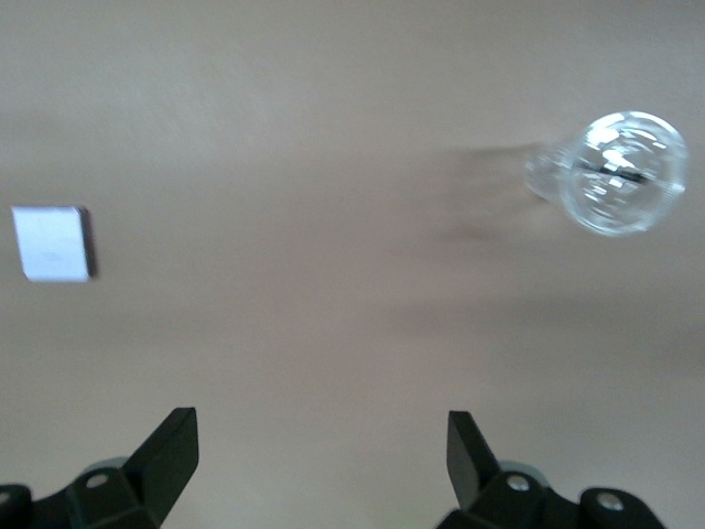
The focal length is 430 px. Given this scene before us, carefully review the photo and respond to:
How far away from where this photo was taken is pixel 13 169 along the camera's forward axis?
19.24 inches

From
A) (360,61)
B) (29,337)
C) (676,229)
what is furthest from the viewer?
(29,337)

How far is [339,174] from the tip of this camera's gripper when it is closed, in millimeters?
360

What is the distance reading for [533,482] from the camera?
104mm

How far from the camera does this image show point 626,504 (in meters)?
0.094

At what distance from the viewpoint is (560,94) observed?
0.461 metres

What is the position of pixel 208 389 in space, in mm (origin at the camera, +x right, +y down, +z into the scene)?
(-191, 161, 554)

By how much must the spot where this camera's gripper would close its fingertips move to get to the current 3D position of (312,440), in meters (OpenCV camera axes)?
(-0.047, 0.174, 0.407)

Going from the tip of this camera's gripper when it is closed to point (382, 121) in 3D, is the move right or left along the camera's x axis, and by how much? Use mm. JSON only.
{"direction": "right", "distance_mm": 41}

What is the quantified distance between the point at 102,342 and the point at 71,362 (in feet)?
0.178

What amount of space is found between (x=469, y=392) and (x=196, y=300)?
0.365 meters

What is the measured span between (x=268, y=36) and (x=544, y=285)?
1.390 ft

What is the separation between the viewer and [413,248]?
1.654 ft

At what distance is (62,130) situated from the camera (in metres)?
0.477

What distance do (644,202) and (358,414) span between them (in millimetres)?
402

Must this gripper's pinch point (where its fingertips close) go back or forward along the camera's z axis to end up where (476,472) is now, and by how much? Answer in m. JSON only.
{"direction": "back", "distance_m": 0.050}

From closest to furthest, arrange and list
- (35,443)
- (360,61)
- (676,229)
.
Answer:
(360,61) → (676,229) → (35,443)

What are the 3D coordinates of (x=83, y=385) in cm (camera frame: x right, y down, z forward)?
(-35.8, 15.6, 55.6)

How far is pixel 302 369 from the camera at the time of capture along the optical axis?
1.788 feet

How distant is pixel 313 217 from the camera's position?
1.631ft

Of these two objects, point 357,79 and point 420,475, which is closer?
point 357,79

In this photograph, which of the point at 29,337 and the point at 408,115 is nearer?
the point at 408,115

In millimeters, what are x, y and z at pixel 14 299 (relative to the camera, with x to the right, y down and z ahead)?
(-426, 41, 528)

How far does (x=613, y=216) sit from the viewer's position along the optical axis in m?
0.354

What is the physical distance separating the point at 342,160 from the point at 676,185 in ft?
1.030

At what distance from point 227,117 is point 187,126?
0.046 meters

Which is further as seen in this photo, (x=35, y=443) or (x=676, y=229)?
(x=35, y=443)
